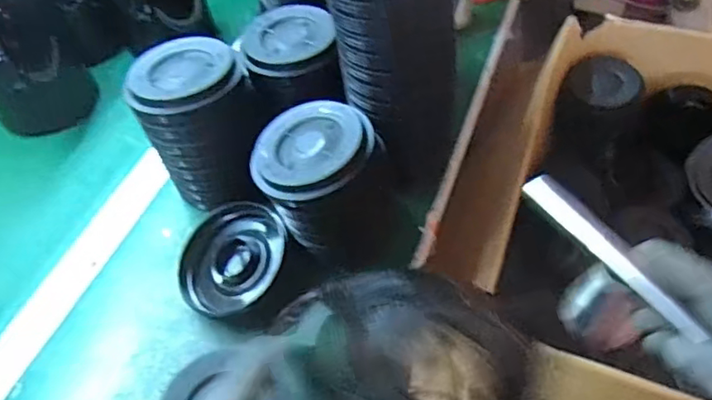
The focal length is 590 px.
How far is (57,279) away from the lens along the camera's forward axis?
675mm

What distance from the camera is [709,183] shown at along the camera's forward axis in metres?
0.846

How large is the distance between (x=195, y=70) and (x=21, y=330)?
1.054 feet

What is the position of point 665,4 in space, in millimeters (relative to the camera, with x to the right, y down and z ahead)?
(690, -437, 1255)

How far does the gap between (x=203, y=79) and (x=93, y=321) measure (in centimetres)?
28.1

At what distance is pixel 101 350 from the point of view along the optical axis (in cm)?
63.7

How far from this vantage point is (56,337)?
0.648 metres

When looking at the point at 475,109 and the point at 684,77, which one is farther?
the point at 684,77

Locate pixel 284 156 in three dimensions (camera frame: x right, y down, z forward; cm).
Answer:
(-6.9, -4.3, 58.2)

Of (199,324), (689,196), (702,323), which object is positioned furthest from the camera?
(689,196)

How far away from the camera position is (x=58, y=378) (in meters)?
0.621

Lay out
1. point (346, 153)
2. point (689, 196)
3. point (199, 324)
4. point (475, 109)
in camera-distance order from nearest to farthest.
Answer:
point (346, 153) → point (199, 324) → point (475, 109) → point (689, 196)

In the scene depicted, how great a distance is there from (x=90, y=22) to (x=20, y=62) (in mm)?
115

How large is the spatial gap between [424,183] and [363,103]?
12.6 cm

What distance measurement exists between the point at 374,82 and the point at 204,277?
0.276 m

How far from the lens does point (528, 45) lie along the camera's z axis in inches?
58.17

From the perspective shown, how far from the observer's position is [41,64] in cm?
77.3

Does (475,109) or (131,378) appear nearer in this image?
(131,378)

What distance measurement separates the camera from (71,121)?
818 millimetres

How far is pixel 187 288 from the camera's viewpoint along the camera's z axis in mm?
649

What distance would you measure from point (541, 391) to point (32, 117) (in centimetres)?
69.0

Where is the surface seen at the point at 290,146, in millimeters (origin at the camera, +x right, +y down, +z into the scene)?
(-64, -53, 587)

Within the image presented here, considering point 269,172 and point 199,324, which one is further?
point 199,324
